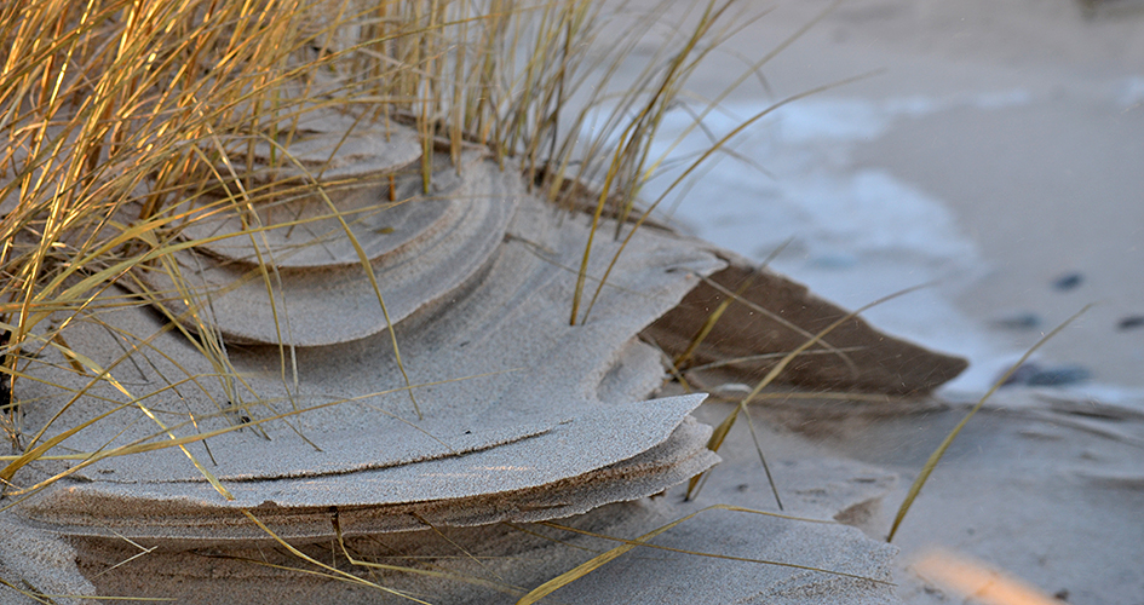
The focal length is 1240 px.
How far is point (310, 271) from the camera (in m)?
0.82
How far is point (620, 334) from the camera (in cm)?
80.6
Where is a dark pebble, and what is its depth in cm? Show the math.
Location: (1047, 375)
Edges: (1001, 384), (1091, 374)
Span in the image = sqrt((1091 - 1001)^2 + (384 - 374)^2) = 91 px
Physical span: about 9.0 cm
Distance = focal length * physical span / span in the image = 1240 * 9.0 / 91 = 122.6 cm
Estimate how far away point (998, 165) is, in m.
1.79
